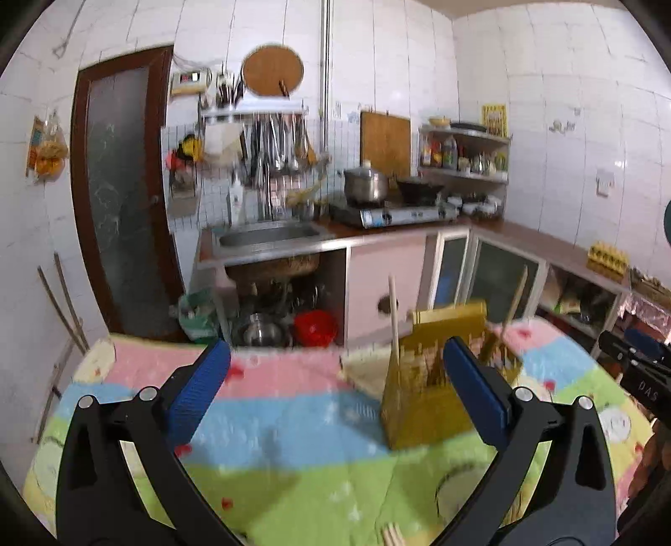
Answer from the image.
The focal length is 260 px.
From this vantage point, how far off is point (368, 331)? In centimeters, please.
143.7
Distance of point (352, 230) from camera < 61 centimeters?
no
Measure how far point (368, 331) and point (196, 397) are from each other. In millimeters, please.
1419
